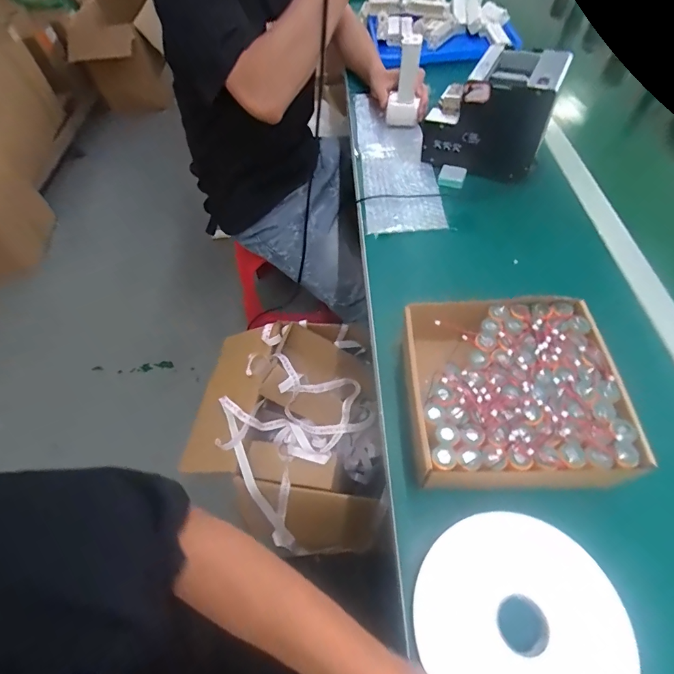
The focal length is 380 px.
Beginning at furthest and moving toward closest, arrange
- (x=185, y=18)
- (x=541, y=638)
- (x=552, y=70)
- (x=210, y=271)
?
(x=210, y=271)
(x=185, y=18)
(x=552, y=70)
(x=541, y=638)

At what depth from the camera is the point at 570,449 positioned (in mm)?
338

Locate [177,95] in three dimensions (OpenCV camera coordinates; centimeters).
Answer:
(-30.8, -46.6, 74.3)

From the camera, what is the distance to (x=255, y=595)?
263mm

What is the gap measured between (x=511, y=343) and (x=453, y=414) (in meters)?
0.102

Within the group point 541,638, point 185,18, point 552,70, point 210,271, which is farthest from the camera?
point 210,271

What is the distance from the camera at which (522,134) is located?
22.27 inches

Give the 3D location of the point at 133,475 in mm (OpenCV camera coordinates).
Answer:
(-164, 112, 311)

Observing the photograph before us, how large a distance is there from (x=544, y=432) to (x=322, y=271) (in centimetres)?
67.8

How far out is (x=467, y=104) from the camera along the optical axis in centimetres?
58.1

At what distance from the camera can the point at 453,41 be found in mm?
906

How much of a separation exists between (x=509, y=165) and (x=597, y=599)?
0.566 meters

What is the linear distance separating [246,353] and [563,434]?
672 millimetres

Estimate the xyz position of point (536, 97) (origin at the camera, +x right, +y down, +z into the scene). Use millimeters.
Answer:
(274, -329, 528)

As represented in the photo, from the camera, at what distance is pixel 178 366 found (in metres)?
1.317

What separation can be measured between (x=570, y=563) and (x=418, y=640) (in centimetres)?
14.8

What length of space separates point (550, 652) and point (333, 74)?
1748 millimetres

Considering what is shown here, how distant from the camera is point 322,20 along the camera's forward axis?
53.2 cm

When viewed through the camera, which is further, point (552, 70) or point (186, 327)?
point (186, 327)

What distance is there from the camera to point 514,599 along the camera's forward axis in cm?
32.6

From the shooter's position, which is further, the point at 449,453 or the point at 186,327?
the point at 186,327

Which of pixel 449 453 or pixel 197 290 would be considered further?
pixel 197 290

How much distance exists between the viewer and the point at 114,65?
1.693m
